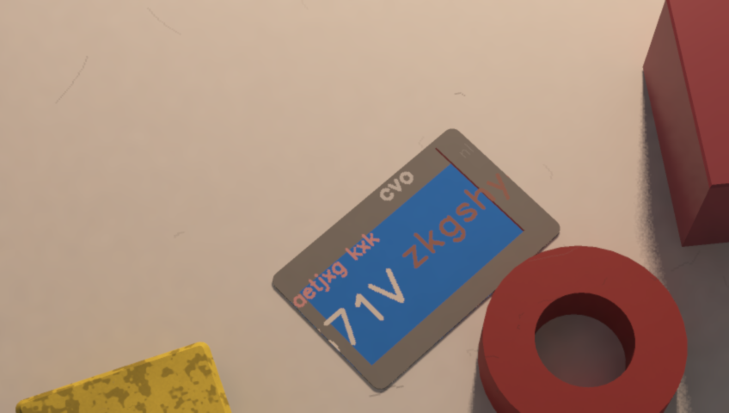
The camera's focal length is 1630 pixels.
Q: distance camera the surface at (302, 192)
A: 21.9 inches
Q: Checking: how far is the card at (415, 257) from the surface at (693, 64)?
A: 4.4 inches
Q: What depth would a depth sensor at the camera report for the card at (415, 257)?
A: 21.5 inches
Q: Not the pixel distance, the real one: how far is the surface at (91, 71) from the surface at (687, 273)?
A: 8.6 inches
Q: Is distance camera to the surface at (361, 207) smaller than 47 inches?
A: Yes
Q: How far does the surface at (693, 64) lie from the point of view of this shot?
A: 20.7 inches
